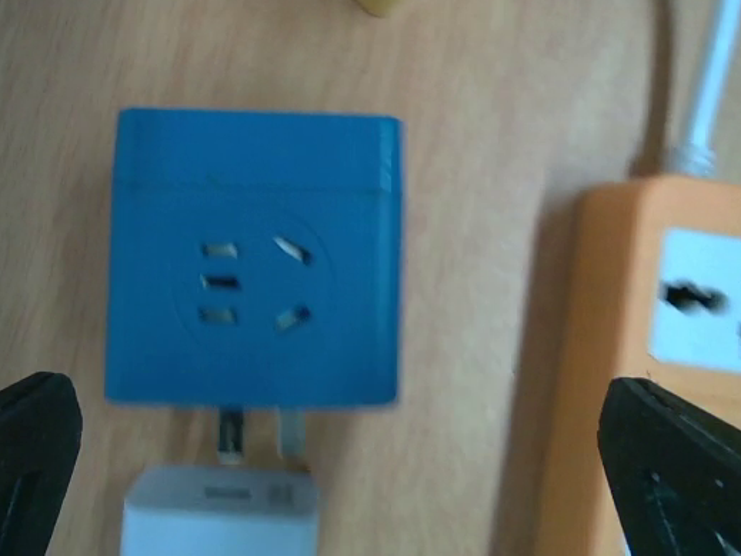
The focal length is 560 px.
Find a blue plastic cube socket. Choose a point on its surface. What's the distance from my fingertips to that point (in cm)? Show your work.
Where the fingertips would meet: at (339, 406), depth: about 9.5 cm
Blue plastic cube socket: at (259, 220), depth: about 10.9 cm
Ahead = object depth - fingertip depth = 10.9 - 9.5 = 1.4 cm
Right of the fingertips: about -1.5 cm
Down from the fingertips: about -3.1 cm
Total distance = sqrt(ahead^2 + right^2 + down^2) = sqrt(1.4^2 + (-1.5)^2 + (-3.1)^2) = 3.7 cm
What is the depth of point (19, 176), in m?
0.166
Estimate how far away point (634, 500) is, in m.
0.083
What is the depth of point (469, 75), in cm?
17.3
